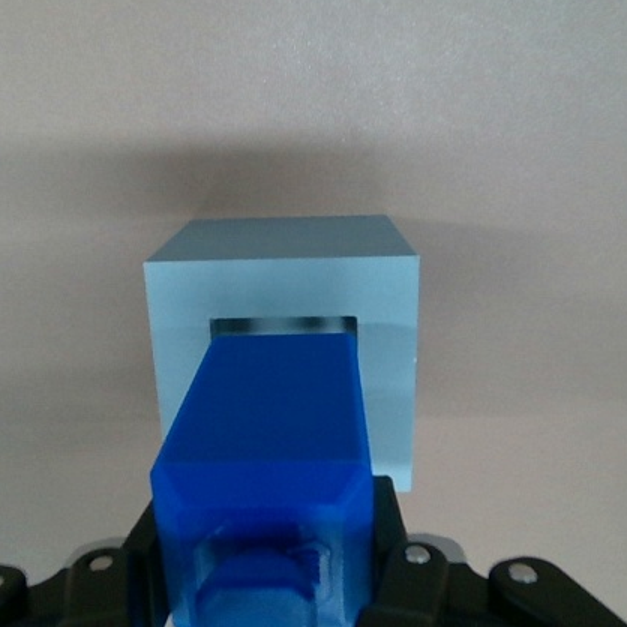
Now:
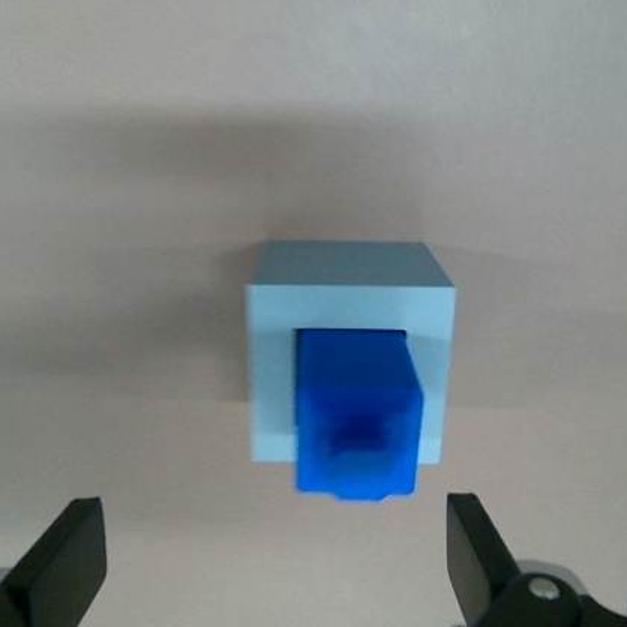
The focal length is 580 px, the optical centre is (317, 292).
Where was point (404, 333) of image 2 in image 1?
[353, 323]
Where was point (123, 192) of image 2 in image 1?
[11, 163]
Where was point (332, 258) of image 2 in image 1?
[264, 232]
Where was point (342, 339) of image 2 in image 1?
[268, 330]
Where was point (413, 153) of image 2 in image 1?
[367, 104]
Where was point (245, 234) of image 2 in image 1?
[165, 212]
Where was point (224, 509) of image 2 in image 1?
hidden
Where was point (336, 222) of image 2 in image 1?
[277, 193]
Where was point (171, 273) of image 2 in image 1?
[77, 263]
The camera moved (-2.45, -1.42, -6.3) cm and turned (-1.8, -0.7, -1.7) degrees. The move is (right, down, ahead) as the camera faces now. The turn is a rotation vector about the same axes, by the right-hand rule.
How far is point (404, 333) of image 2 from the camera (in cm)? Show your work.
Match in image 1: (353, 323)
Lens distortion: small
Corrected for the turn = (353, 323) rotated by (1.8, 0.7, 1.7) degrees = (359, 306)
Parallax in x = 359 − 404 = -45 px
Pixels from centre = 359 − 317 = 42 px
Depth = (focal length × move right − pixels from centre × move ahead) ÷ parallax = (580 × (-2.45) − 42 × (-6.3)) ÷ (-45) = (-1421 − (-264.6)) ÷ (-45) = -1156.4 ÷ (-45) = 25.7 cm
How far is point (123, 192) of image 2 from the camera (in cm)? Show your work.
Match in image 1: (11, 163)
Lens distortion: small
Corrected for the turn = (11, 163) rotated by (1.8, 0.7, 1.7) degrees = (22, 136)
Parallax in x = 22 − 123 = -101 px
Pixels from centre = 22 − 317 = -295 px
Depth = (focal length × move right − pixels from centre × move ahead) ÷ parallax = (580 × (-2.45) − (-295) × (-6.3)) ÷ (-101) = (-1421 − 1858.5) ÷ (-101) = -3279.5 ÷ (-101) = 32.5 cm
